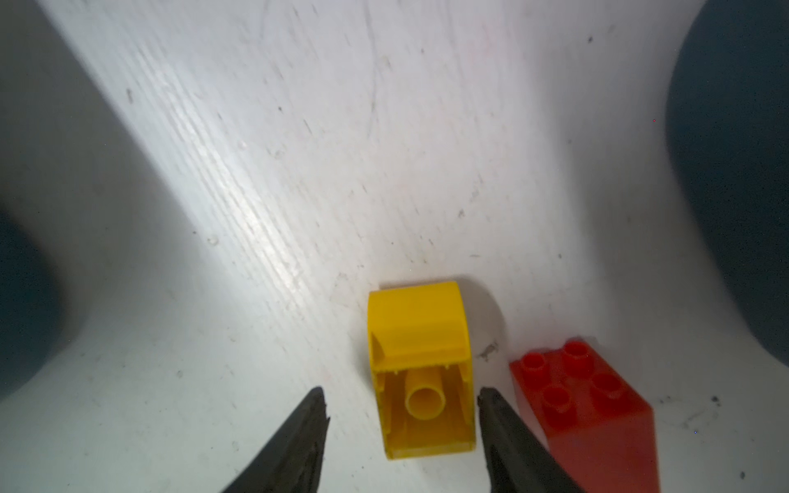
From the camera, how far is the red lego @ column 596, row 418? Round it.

~8 cm

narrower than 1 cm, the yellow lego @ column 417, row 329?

No

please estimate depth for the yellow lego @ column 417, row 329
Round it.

~9 cm

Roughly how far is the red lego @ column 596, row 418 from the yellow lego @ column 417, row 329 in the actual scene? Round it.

~6 cm

